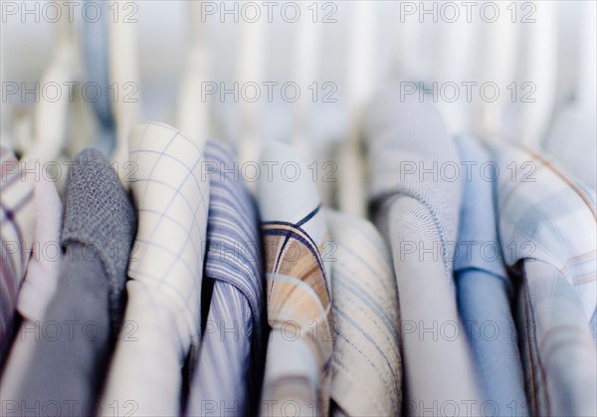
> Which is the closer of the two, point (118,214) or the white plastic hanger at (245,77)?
point (118,214)
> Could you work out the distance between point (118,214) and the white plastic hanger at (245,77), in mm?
154
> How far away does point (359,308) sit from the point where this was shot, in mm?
465
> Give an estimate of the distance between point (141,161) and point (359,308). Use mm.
135
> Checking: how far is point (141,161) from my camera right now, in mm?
449
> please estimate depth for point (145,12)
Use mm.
636
